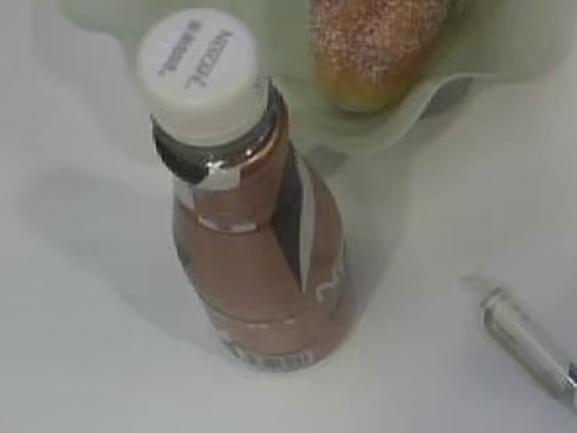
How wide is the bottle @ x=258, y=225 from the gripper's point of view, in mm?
45 millimeters

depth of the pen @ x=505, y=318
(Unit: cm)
38.2 centimeters

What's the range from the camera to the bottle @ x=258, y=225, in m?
0.284 meters

